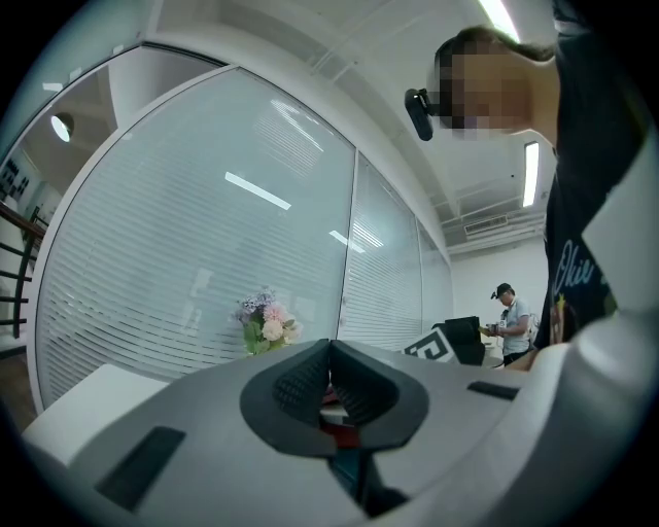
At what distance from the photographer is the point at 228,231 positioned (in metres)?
0.446

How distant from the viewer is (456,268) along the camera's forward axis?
113.89 inches

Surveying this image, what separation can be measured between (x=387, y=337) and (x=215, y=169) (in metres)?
1.208

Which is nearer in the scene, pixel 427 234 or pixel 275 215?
pixel 275 215

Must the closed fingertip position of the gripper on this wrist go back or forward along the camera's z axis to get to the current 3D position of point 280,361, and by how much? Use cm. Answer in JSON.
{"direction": "back", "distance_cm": 3.9}

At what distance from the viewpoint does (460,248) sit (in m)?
2.823

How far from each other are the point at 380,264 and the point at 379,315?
32.3 centimetres

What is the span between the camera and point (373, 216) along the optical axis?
1.032 meters

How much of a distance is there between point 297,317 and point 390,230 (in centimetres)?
99.3

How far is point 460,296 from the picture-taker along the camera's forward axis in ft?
8.629

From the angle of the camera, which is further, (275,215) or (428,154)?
(428,154)

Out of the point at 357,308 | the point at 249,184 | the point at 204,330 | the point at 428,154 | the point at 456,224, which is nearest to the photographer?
the point at 204,330

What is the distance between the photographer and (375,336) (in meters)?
0.809

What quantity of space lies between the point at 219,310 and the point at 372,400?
48.3 centimetres

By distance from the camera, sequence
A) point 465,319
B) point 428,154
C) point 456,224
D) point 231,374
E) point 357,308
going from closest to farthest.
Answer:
point 231,374 < point 357,308 < point 465,319 < point 428,154 < point 456,224

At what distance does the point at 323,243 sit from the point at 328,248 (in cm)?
3.5

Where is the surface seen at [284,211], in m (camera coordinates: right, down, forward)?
(-0.180, -0.209, 0.596)

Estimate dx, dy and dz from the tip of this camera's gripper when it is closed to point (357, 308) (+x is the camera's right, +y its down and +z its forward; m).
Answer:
(0.136, 0.174, 0.644)

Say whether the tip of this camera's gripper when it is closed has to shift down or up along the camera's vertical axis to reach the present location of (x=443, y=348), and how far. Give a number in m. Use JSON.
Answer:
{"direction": "down", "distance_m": 0.051}

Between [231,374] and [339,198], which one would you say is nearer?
[231,374]

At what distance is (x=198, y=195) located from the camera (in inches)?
15.36

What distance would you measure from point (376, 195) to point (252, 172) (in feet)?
3.077

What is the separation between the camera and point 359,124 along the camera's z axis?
1335mm

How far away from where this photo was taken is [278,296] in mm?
523

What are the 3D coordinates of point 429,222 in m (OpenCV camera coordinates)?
(1.633, -0.654, 2.218)

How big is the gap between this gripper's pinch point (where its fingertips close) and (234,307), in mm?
438

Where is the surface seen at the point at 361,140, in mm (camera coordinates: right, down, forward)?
(314, -1181, 1245)
